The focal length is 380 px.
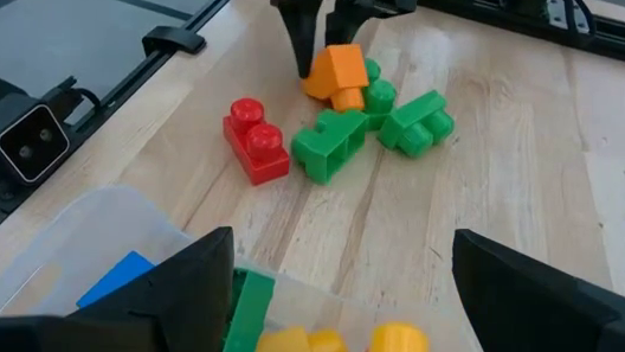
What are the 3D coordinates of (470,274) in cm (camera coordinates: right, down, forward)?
(3.9, 2.5, 9.5)

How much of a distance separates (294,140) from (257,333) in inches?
6.35

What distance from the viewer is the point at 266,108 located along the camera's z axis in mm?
353

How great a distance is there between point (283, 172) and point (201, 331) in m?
0.22

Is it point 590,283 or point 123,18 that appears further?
point 123,18

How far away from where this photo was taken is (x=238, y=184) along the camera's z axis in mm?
296

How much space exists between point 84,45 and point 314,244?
181.8 centimetres

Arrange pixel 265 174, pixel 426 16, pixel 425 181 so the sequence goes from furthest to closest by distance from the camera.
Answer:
pixel 426 16, pixel 425 181, pixel 265 174

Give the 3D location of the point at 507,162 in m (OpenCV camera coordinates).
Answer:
(0.177, -0.012, 0.347)

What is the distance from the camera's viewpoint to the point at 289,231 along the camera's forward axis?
0.28 meters

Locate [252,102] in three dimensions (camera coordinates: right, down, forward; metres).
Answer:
(-0.047, -0.057, 0.300)

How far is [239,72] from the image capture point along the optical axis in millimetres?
380

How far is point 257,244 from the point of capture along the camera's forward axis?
0.27m

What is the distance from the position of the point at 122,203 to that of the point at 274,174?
126mm

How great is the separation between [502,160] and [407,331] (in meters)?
0.23

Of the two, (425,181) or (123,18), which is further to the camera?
(123,18)

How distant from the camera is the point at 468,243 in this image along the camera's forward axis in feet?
0.32

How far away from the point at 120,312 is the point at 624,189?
424 mm

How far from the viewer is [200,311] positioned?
0.08 meters

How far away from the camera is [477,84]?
1.377 feet

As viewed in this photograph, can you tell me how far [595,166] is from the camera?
360 mm

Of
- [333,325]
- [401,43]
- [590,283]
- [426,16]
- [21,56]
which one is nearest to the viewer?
[590,283]

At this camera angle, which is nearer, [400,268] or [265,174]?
[400,268]
